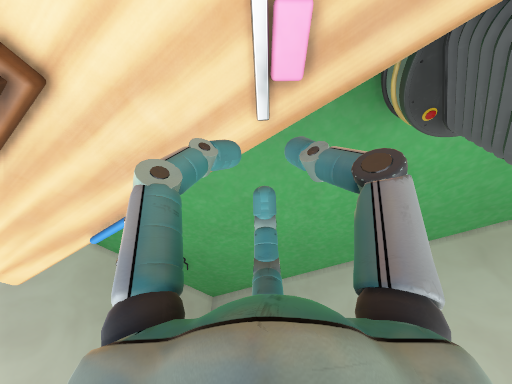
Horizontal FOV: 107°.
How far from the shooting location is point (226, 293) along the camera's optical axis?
2589mm

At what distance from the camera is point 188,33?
0.485ft

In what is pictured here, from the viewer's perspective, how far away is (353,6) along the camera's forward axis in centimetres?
13.7

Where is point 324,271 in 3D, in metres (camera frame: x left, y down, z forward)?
(-0.741, 0.860, 2.053)

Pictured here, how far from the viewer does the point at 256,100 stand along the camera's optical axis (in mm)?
177

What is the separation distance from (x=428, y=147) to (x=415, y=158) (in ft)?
0.262

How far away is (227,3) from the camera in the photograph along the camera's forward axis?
13.7 cm

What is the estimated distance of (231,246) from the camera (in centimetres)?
179.1

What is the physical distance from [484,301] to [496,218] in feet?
2.149

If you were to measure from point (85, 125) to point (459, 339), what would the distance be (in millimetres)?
2175

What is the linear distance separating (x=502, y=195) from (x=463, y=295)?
76.6cm

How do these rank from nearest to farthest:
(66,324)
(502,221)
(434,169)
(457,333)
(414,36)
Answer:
(414,36) < (434,169) < (457,333) < (66,324) < (502,221)

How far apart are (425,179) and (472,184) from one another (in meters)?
0.339

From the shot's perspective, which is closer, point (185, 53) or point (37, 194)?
point (185, 53)

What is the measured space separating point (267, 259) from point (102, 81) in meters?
0.210

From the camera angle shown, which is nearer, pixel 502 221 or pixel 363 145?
pixel 363 145

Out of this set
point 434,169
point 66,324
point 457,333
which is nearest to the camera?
point 434,169

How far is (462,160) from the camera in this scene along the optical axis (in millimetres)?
1137

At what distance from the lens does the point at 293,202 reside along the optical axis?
138.7 cm

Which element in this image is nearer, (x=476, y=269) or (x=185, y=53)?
(x=185, y=53)

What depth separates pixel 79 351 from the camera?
141.5cm

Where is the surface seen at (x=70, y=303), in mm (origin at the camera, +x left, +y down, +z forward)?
(1443, 868, 1476)

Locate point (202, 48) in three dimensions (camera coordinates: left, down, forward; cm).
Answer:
(4.3, -11.7, 15.4)
